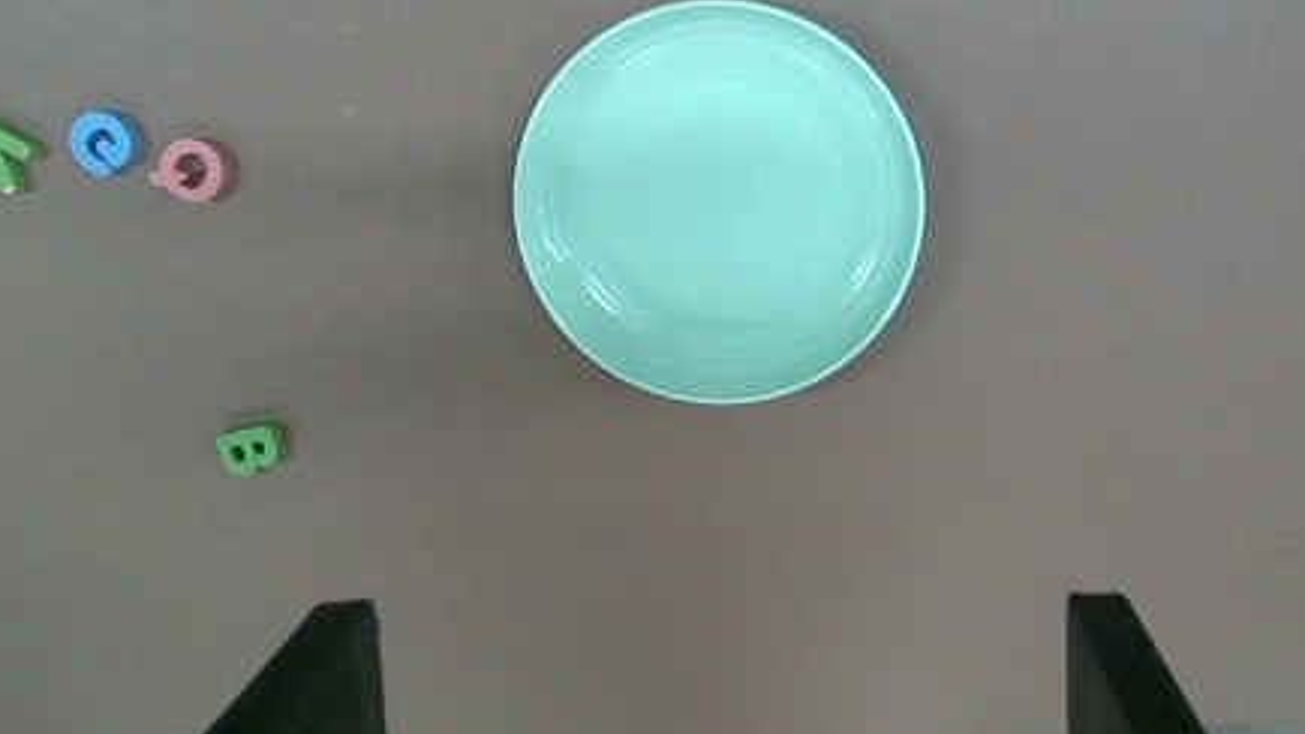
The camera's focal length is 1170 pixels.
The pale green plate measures 19.8cm across.
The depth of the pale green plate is 58.1cm.
